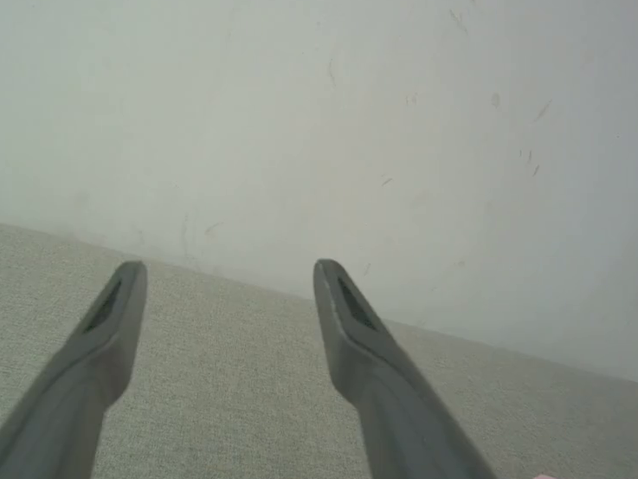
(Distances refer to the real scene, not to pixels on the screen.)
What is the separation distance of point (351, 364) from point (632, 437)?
19.36 inches

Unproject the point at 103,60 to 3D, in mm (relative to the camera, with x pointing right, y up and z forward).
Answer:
(-250, 210, 453)

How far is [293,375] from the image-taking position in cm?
33.6

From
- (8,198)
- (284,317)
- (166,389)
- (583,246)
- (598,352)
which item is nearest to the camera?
(166,389)

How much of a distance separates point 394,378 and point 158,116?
498 mm

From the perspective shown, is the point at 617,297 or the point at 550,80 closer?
the point at 550,80

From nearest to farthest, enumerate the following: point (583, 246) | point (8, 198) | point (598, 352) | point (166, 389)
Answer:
1. point (166, 389)
2. point (8, 198)
3. point (583, 246)
4. point (598, 352)

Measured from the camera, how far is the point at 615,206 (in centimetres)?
64.3

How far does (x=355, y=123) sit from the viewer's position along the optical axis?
535mm

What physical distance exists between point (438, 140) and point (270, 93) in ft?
0.718

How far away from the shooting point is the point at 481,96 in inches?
21.39

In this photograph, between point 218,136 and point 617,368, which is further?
point 617,368

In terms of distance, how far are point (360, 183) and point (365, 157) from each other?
3.6 cm

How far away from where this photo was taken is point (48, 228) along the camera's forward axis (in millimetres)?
535

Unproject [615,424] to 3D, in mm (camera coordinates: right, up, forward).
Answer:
(281, -177, 463)

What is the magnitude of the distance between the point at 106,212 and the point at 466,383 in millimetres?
464

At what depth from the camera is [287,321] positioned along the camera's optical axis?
1.345ft

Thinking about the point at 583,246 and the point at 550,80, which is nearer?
the point at 550,80

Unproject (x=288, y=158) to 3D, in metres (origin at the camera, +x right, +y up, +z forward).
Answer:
(-0.040, 0.103, 0.543)

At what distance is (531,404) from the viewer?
1.425 feet

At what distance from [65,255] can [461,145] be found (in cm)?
48.1

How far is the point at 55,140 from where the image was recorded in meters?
0.485

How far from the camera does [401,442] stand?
66mm
